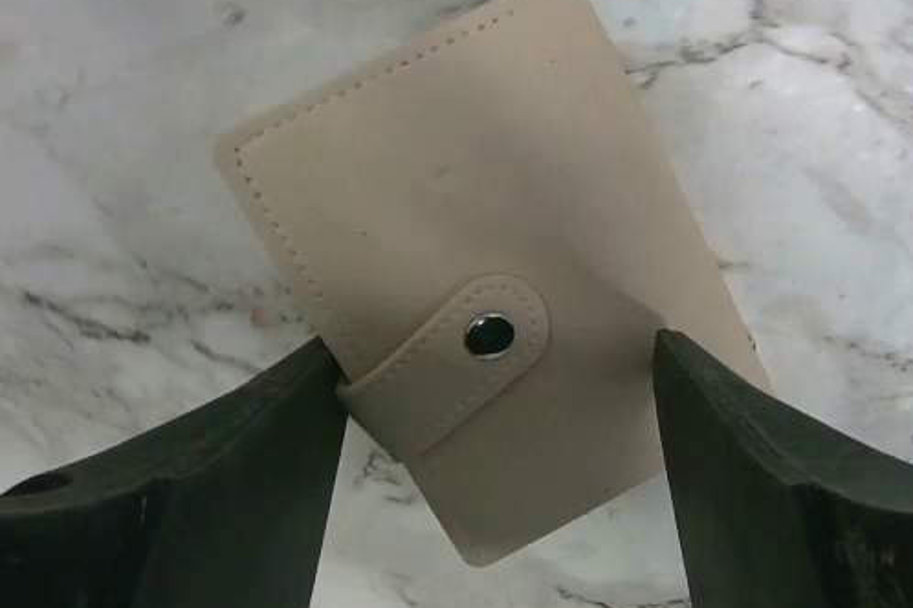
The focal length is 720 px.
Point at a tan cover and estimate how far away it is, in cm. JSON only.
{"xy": [484, 173], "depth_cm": 13.2}
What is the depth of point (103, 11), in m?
0.149
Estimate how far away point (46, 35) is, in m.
0.150
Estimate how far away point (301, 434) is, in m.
0.099
